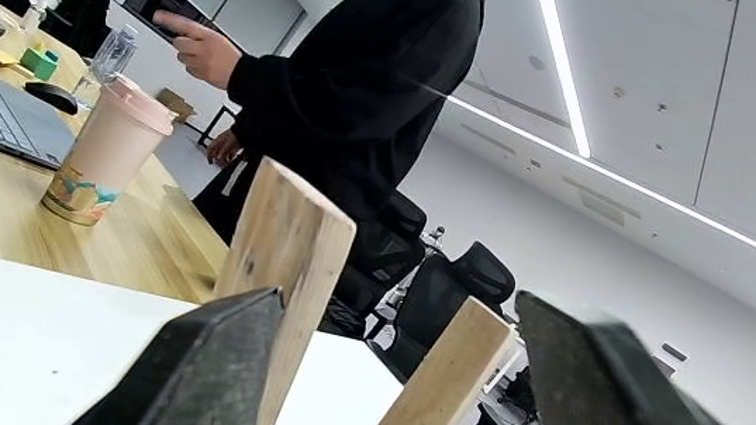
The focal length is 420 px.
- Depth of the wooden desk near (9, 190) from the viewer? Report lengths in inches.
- About 20 inches.
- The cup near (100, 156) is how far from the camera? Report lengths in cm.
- About 54 centimetres from the camera.
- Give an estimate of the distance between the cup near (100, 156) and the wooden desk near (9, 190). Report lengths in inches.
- Somewhere around 4 inches.
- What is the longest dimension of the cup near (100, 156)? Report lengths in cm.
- Looks like 19 centimetres.
